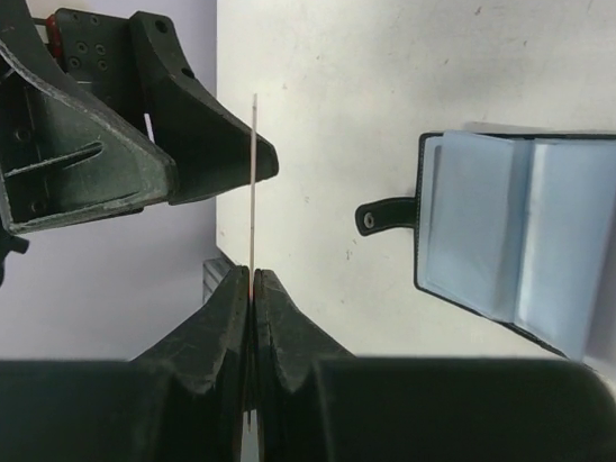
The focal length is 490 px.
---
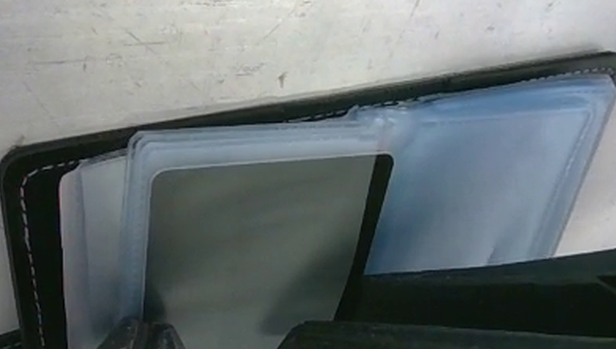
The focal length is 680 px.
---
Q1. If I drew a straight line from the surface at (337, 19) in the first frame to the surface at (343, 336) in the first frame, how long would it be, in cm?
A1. 27.0 cm

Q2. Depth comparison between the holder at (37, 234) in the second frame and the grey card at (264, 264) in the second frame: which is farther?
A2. The grey card

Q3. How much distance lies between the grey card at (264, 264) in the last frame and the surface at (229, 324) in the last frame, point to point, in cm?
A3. 1.7 cm

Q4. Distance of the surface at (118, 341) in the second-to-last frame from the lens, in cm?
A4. 77.5 cm

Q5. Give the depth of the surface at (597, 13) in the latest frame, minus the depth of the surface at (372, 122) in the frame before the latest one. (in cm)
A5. -18.4 cm

